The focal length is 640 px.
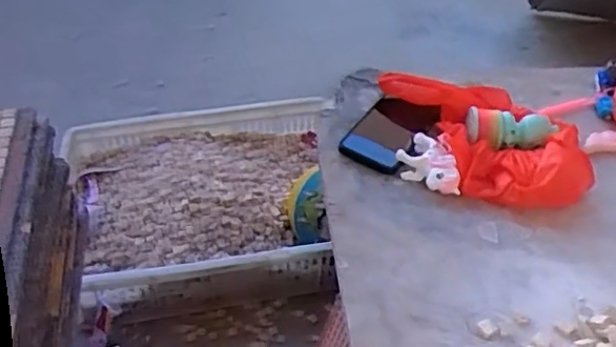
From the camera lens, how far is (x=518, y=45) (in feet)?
6.346

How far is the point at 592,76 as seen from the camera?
94.7 centimetres

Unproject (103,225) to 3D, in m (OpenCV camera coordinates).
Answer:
(-0.373, 0.095, 1.170)

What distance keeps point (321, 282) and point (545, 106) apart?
0.536 metres

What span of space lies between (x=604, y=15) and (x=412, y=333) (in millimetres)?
1619

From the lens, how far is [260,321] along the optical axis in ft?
3.879

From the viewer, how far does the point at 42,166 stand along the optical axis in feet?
2.302

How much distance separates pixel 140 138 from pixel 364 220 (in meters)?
0.726

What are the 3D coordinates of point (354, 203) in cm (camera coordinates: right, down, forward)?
(5.5, 3.6, 76.1)

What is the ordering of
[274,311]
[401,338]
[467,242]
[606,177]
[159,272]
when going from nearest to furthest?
[401,338] → [467,242] → [606,177] → [159,272] → [274,311]

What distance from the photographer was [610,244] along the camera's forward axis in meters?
0.741

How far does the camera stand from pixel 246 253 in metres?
1.128

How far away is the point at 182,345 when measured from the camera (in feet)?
3.737

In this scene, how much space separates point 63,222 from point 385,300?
397mm

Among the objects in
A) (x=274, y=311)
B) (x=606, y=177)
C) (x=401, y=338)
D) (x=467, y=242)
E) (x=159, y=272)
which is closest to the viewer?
(x=401, y=338)

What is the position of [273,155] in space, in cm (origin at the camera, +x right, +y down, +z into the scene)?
(-7.4, -4.0, 139.8)

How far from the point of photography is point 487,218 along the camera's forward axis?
2.485 ft

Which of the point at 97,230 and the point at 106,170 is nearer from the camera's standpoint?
the point at 97,230

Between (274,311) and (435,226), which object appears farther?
(274,311)

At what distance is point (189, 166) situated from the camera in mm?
1236

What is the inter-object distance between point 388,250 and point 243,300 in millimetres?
564

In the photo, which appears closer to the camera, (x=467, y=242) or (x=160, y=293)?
(x=467, y=242)

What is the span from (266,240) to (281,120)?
334 mm
